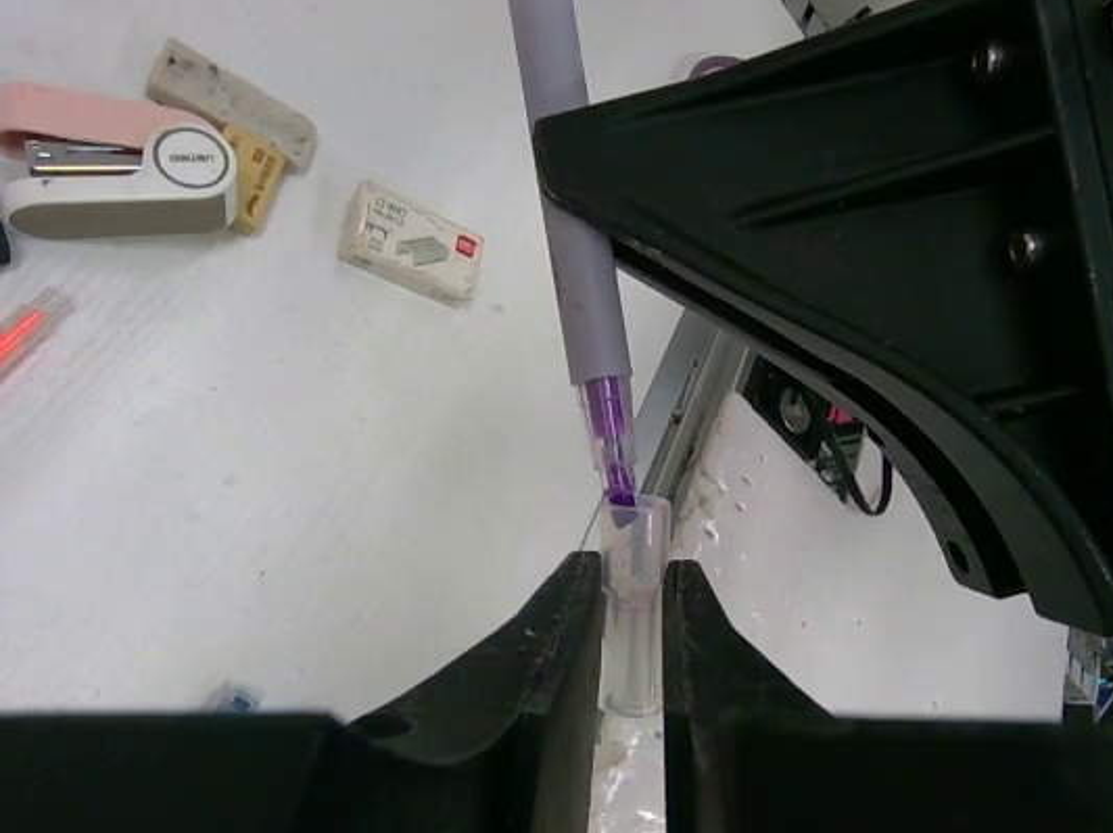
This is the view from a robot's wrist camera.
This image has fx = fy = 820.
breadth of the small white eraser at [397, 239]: 3.3 cm
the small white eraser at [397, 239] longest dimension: 5.5 cm
